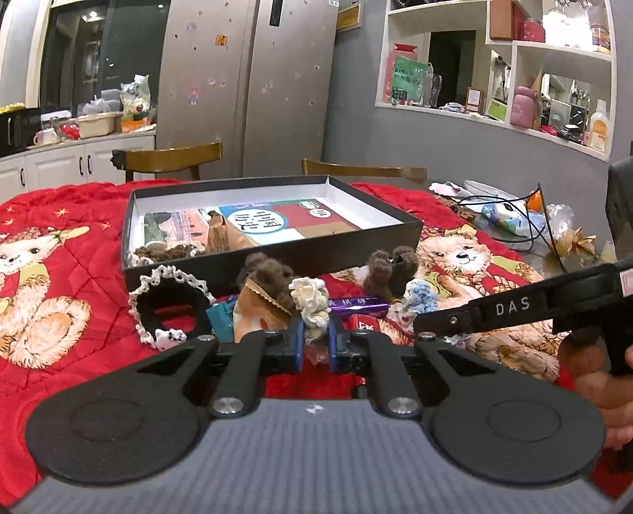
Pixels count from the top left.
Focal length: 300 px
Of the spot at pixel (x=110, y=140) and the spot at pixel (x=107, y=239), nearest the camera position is the spot at pixel (x=107, y=239).
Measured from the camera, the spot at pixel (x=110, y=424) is 4.3 cm away.
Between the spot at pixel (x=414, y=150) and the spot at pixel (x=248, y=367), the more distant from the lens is the spot at pixel (x=414, y=150).
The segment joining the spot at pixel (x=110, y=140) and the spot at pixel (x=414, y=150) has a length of 165.6 cm.
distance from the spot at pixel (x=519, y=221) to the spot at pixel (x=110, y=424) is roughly 70.2 cm
